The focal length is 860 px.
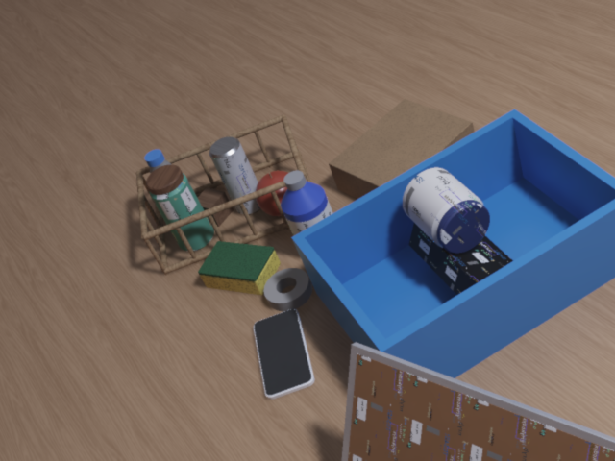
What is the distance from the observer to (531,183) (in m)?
1.308

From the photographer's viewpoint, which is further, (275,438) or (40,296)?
(40,296)

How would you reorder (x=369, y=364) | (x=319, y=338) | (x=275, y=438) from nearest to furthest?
(x=369, y=364) < (x=275, y=438) < (x=319, y=338)

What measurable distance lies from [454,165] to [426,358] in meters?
0.324

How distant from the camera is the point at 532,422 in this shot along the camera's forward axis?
0.826 metres

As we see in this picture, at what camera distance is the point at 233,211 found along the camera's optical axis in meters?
1.486

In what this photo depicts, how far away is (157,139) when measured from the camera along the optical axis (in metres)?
1.727

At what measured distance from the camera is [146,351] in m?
1.307

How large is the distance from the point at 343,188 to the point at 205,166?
0.259 meters

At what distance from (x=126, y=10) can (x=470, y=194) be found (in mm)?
1378

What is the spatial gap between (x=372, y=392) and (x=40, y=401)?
59.2cm

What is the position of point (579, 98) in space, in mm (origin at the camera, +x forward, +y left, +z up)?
(1422, -451, 219)

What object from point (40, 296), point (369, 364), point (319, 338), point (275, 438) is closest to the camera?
point (369, 364)

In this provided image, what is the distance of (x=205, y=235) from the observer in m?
1.427

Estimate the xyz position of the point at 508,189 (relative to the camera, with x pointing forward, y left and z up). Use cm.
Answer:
(131.4, -30.8, 6.2)

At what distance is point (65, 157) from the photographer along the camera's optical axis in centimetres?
178.5

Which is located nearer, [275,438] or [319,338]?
[275,438]

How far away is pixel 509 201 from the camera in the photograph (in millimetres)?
1296

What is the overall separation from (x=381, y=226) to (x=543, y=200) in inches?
9.77

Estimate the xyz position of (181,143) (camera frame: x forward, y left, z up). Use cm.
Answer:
(169.1, 24.6, 16.9)

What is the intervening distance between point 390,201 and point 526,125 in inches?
8.72

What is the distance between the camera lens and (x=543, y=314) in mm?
1111
